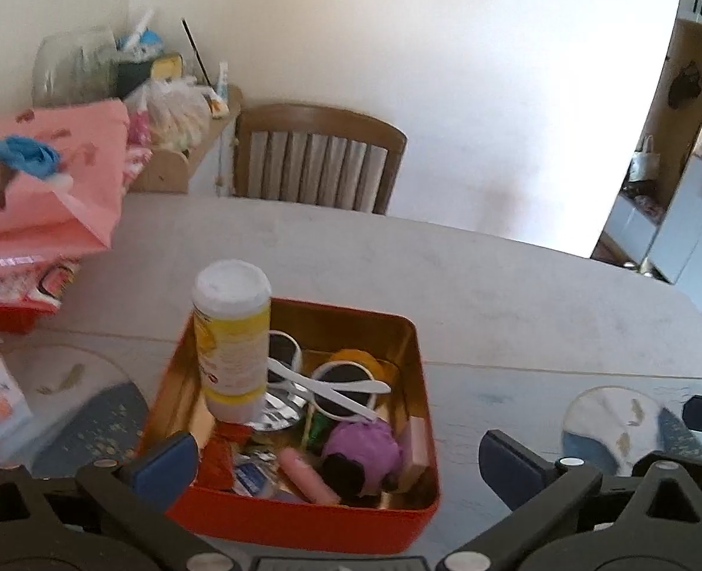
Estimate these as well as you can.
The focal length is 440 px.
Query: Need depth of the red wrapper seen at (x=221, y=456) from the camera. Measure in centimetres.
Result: 25.6cm
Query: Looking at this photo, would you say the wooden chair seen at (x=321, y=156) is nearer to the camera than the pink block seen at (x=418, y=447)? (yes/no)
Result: no
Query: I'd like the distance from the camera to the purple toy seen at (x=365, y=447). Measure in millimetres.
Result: 267mm
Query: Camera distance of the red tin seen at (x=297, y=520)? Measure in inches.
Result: 8.8in
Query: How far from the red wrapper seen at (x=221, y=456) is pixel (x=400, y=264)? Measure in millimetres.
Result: 365mm
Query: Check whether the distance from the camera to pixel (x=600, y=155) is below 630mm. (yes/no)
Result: no
